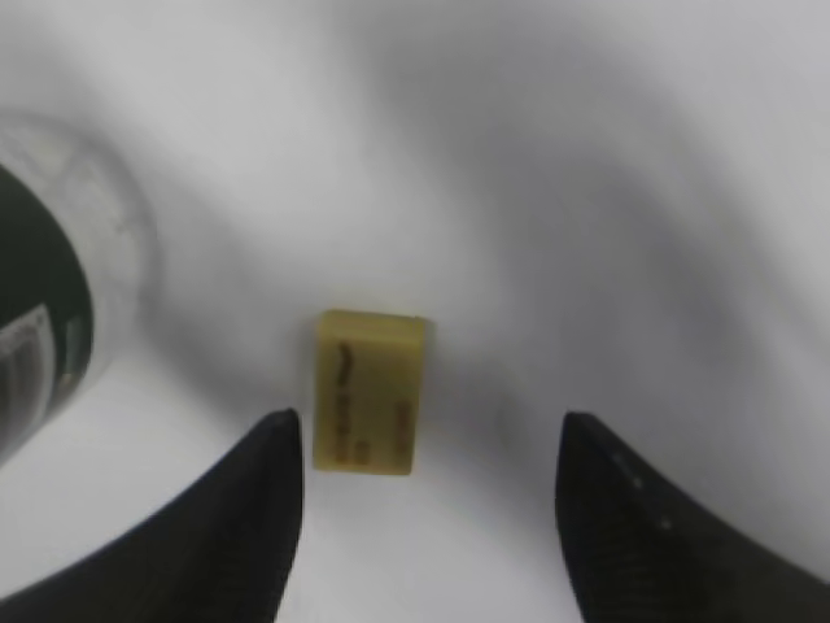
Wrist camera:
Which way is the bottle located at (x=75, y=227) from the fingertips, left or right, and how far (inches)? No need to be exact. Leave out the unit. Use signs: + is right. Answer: -2
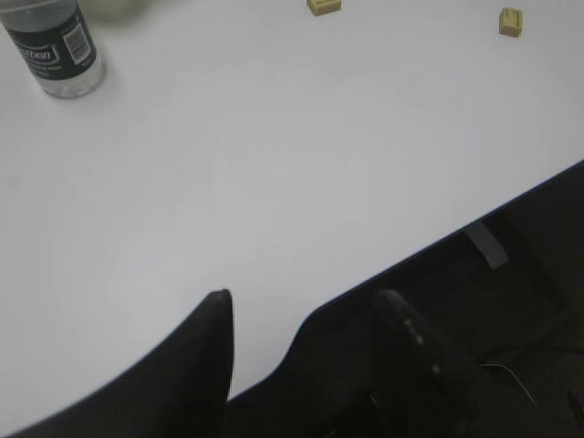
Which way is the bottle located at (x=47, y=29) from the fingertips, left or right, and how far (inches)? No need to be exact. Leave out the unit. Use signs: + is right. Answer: -7
